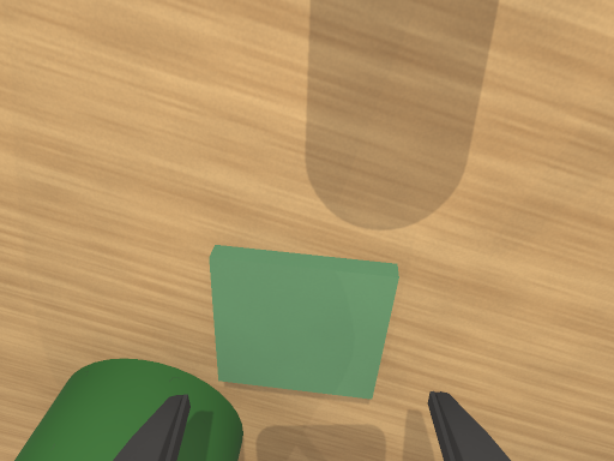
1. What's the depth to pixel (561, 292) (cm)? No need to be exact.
12cm.
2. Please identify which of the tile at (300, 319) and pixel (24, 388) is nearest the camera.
The tile at (300, 319).
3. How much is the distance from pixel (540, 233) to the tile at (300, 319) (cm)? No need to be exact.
7cm.
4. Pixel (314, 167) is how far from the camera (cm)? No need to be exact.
11cm.
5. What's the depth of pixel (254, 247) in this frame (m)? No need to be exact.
0.13m.
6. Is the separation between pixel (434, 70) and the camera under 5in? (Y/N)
Y.
